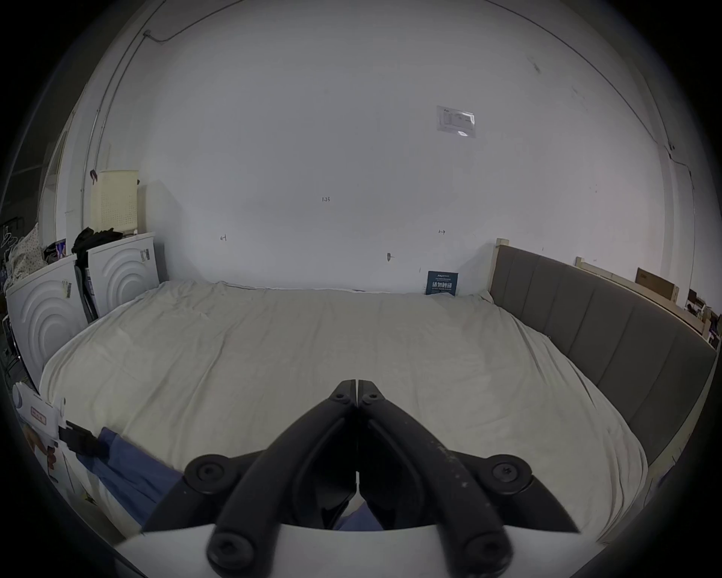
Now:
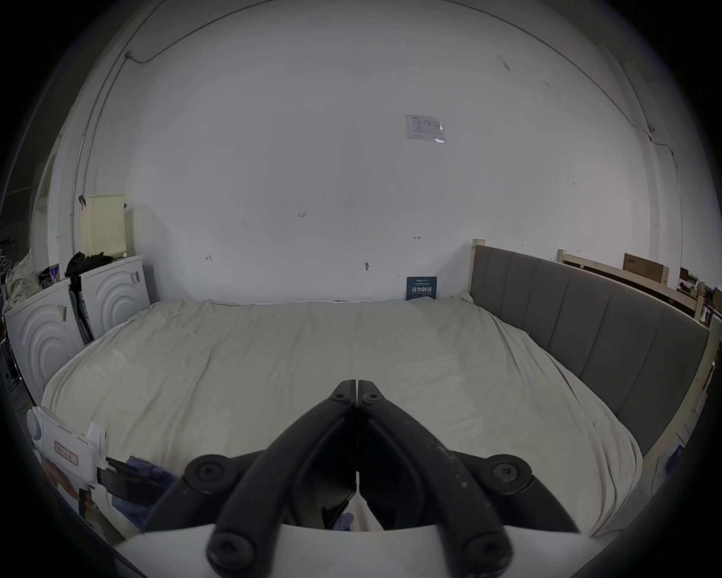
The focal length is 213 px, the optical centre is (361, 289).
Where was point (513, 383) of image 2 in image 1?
[536, 386]
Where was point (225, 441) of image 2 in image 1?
[243, 435]
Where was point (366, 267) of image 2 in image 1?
[388, 258]
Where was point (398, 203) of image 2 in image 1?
[425, 195]
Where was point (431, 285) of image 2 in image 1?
[451, 281]
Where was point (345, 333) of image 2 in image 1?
[367, 325]
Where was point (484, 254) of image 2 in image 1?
[508, 255]
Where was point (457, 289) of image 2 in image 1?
[477, 288]
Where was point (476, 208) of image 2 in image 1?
[502, 208]
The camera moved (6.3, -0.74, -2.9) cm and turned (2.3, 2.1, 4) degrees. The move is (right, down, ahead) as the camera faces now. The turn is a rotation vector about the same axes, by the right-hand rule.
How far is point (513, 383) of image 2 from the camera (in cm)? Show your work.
Same point in image 1: (536, 386)
Lens distortion: too large to triangulate
Depth ≈ 43.0 cm
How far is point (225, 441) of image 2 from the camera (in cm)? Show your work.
Same point in image 1: (243, 435)
Lens distortion: too large to triangulate
Depth ≈ 29.9 cm
